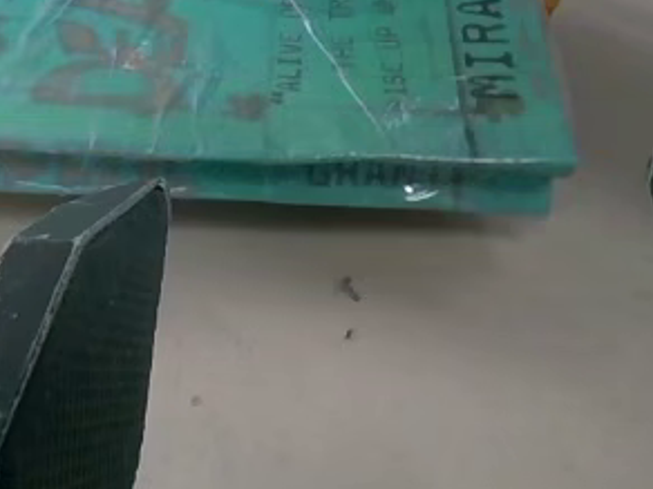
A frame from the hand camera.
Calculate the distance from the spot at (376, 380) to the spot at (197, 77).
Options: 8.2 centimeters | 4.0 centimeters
8.2 centimeters
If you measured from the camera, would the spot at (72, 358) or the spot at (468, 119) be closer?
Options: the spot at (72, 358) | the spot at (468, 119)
the spot at (72, 358)
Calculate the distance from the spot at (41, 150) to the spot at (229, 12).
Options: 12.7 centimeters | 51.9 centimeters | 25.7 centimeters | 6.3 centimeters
6.3 centimeters
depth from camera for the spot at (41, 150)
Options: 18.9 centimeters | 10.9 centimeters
18.9 centimeters
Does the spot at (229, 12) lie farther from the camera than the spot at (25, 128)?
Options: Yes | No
Yes
